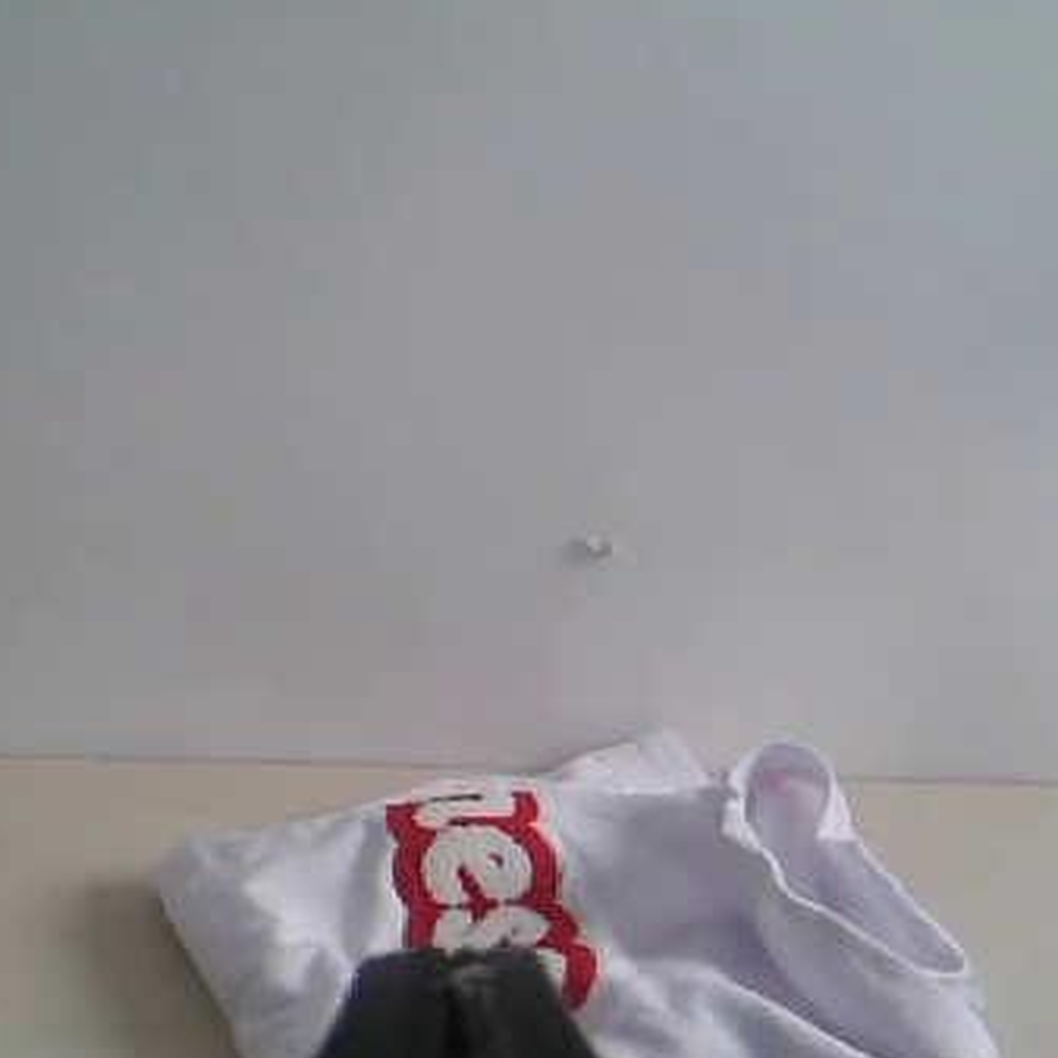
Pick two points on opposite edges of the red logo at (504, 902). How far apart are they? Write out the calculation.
Real size ≈ 6.4 cm
Opposite edges: (408, 920), (559, 892)
Size in pixels = √((559 - 408)² + (920 - 892)²) = 154 px
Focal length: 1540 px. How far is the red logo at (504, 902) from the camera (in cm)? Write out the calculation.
Distance = focal length · real size / size in pixels = 1540 · 6.4 / 154 = 64.0 cm
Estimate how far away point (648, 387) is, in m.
0.69
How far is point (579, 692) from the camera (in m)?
0.78
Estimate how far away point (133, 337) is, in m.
0.67
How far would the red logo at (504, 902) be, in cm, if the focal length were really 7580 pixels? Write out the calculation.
Distance = focal length · real size / size in pixels = 7580 · 6.4 / 154 = 315.0 cm
